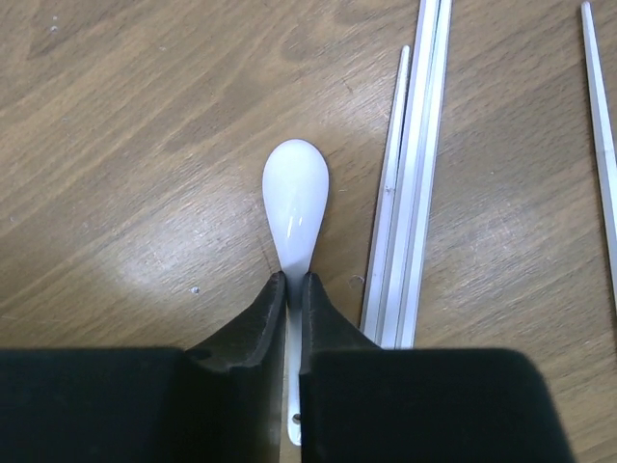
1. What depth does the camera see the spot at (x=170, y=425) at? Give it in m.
0.034m.
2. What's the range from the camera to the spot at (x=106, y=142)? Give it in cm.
14.9cm.
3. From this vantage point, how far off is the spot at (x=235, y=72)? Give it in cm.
14.0cm.
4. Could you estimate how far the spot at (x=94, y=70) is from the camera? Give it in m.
0.145m.
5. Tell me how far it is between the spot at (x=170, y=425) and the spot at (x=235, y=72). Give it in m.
0.132m.
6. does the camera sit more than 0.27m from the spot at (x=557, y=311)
No.
